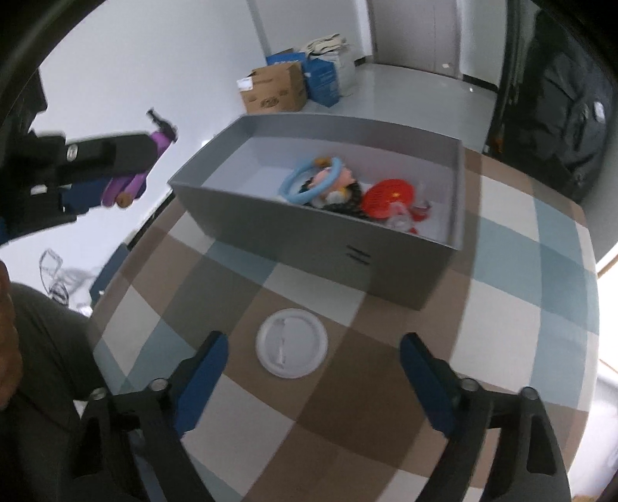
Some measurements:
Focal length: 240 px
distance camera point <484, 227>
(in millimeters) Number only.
149

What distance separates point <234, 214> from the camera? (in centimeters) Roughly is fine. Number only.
13

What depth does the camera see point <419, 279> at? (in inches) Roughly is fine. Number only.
4

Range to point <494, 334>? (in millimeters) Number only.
106

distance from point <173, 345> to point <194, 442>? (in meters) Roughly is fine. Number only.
0.07

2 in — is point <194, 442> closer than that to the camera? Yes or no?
no

